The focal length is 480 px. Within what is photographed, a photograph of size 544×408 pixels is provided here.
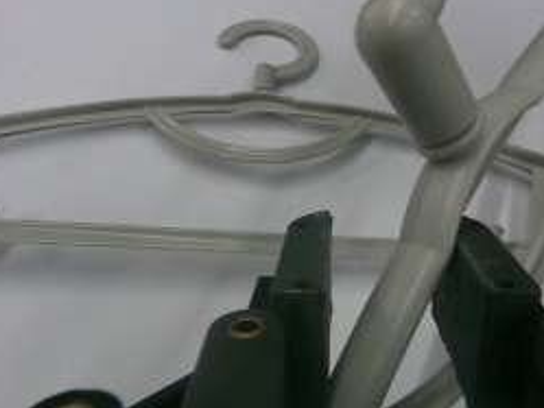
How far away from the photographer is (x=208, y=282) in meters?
0.219

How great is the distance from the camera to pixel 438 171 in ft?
0.264

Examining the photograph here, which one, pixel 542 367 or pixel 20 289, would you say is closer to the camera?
pixel 542 367

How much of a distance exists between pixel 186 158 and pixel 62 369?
11.6 centimetres

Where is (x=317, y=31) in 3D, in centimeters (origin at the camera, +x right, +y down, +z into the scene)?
(3.2, -12.0, 33.1)

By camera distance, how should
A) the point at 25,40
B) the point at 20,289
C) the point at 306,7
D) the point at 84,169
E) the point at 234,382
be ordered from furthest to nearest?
the point at 306,7 > the point at 25,40 > the point at 84,169 > the point at 20,289 > the point at 234,382

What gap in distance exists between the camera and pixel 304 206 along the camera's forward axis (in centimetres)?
24.5

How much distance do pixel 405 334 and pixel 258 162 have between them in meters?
0.180

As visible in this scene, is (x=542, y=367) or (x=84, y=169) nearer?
(x=542, y=367)

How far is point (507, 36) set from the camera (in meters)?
0.337

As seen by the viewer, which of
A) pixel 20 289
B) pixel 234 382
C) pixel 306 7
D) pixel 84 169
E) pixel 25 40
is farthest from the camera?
pixel 306 7

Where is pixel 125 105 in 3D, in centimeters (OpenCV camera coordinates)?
(-7.6, -5.2, 26.8)

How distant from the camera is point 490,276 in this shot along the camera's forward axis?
0.239ft

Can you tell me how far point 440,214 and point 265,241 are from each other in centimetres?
14.4

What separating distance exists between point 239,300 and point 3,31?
23.1cm

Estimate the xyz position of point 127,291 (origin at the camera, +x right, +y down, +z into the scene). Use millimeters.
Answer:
(-62, 38, 217)

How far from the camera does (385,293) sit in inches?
3.13

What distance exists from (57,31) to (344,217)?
217 millimetres

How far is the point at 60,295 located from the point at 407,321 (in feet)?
0.585

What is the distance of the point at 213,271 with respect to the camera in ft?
0.730

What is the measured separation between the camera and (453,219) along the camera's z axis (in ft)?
0.262

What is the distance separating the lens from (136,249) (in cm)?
22.9
